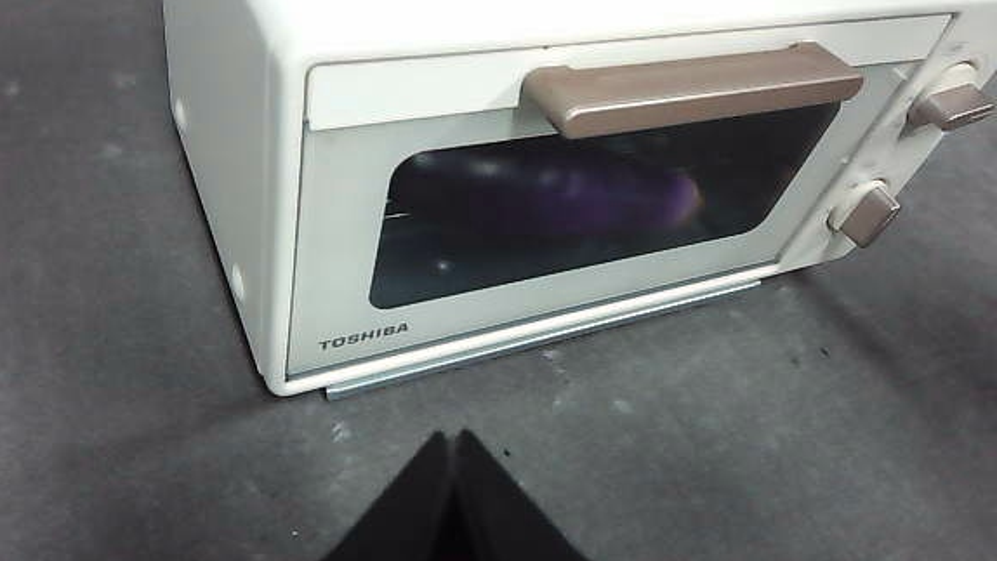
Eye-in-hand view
Input: Determine if the end effector, advanced 30 centimetres along its pointing direction, would still be short of the handle at [620, 98].
1. Yes 2. No
Output: 2. No
Input: What left-right shift would put the TCP in line with the handle at [620, 98]?
1. 5.3 centimetres left 2. 5.3 centimetres right
Output: 2. 5.3 centimetres right
Input: Homework: given the wrist camera view, must the robot's hand move up or down to point directly at the handle at [620, 98]?
1. down 2. up
Output: 2. up
